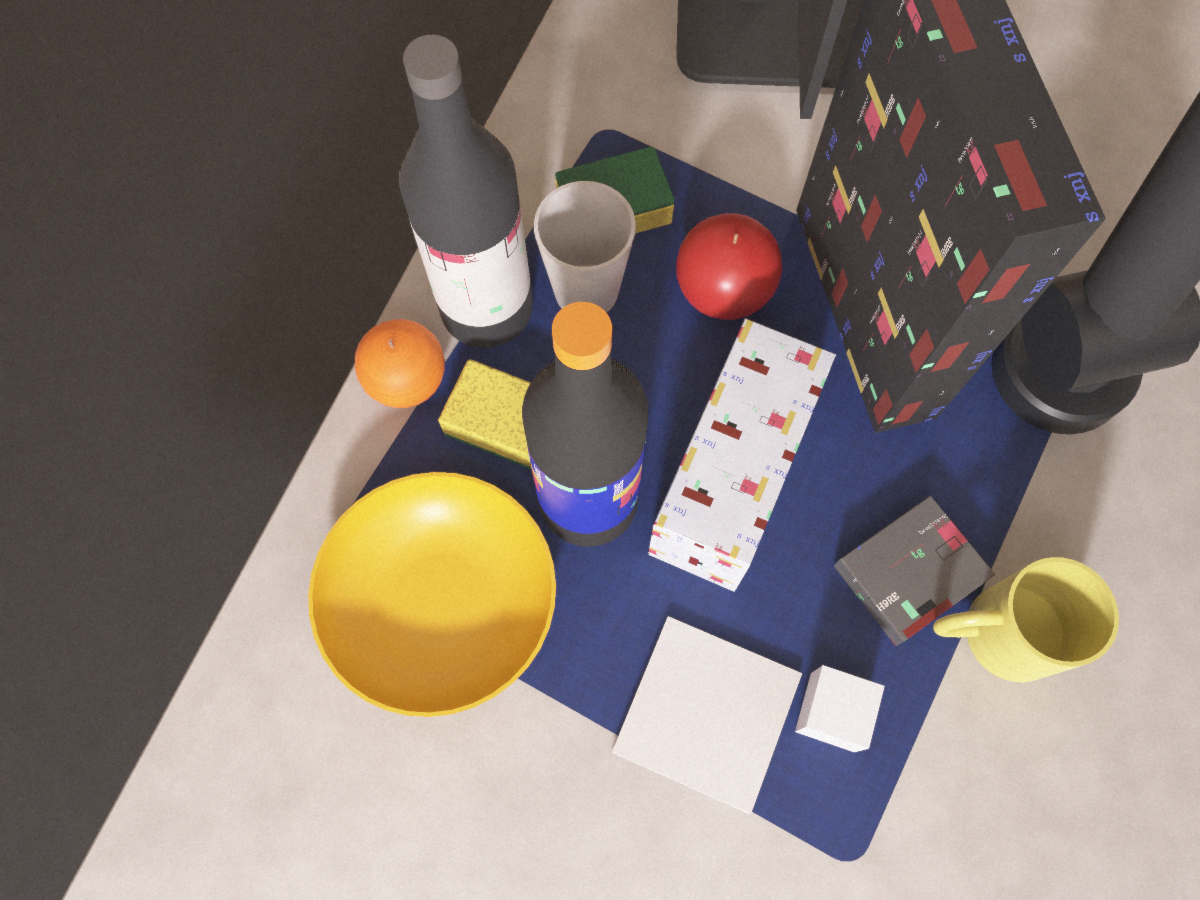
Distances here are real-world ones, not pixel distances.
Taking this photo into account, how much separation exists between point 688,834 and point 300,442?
1.036 meters

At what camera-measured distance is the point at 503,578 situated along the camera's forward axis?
2.595 ft

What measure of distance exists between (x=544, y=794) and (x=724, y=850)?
0.130 meters

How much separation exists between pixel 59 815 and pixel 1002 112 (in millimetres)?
1435

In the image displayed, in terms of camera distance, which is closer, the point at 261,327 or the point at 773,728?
the point at 773,728

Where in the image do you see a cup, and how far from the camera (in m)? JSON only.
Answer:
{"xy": [585, 240], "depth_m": 0.849}

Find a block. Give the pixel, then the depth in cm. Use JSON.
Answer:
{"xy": [840, 709], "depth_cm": 72.3}

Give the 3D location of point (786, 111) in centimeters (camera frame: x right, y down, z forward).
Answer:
(16.3, -29.6, 93.2)

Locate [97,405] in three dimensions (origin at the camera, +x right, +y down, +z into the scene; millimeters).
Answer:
(-761, -67, 1617)

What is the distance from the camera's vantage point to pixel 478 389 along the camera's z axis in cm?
81.1

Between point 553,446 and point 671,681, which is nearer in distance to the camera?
point 553,446

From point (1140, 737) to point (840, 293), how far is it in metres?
0.389

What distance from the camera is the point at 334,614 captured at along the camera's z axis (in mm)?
764

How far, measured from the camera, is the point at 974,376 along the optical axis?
2.785 ft

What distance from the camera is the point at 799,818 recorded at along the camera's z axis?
0.742m

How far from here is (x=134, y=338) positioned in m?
1.653

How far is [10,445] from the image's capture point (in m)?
1.596

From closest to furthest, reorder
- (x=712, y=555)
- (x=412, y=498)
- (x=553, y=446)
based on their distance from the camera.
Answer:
(x=553, y=446) < (x=712, y=555) < (x=412, y=498)

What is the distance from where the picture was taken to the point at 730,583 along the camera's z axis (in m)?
0.775
